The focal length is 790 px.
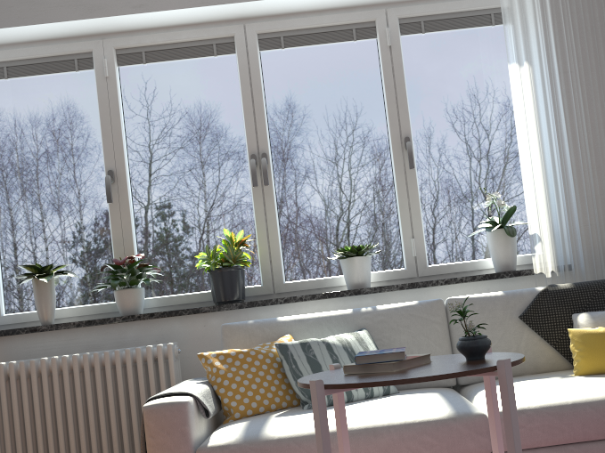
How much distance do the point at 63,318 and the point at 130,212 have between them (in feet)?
2.15

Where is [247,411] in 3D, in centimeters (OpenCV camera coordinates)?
(-22, 74, 314)

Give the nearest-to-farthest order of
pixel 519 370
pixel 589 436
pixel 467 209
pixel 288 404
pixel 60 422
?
pixel 589 436 < pixel 288 404 < pixel 519 370 < pixel 60 422 < pixel 467 209

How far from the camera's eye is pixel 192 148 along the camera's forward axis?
4.30 m

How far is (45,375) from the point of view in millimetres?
3733

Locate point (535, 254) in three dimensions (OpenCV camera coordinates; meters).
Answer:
(1.15, 0.14, 3.83)

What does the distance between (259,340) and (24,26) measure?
6.64 feet

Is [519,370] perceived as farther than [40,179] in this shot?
No

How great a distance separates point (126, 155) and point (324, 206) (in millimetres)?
1087

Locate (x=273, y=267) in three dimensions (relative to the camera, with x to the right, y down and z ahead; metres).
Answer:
(-0.15, 0.22, 4.17)

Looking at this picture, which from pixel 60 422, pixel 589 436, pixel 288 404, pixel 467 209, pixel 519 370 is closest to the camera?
pixel 589 436

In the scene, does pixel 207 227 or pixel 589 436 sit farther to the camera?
pixel 207 227

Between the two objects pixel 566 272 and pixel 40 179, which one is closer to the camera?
pixel 566 272

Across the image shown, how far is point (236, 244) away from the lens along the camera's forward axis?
4028 mm

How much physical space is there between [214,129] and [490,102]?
149cm

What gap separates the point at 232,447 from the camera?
2756 mm

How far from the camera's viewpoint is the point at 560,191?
383 centimetres

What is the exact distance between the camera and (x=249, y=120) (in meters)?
4.26

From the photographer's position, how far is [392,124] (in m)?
4.21

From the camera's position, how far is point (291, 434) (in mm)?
2768

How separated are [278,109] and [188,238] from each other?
0.84m

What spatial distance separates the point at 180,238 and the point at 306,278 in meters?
0.70

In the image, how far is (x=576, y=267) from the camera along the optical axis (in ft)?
12.5
